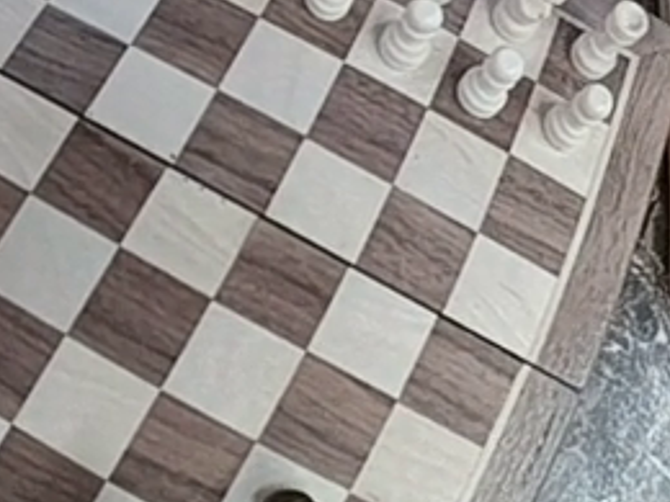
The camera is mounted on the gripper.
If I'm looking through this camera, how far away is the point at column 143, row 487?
0.235m.
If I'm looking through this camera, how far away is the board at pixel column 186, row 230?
0.254m.
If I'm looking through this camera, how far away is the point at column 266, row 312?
0.254m.
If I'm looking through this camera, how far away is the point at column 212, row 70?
0.268m.
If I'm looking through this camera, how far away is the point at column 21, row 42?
0.256m.
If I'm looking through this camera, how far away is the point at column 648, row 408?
0.304m.
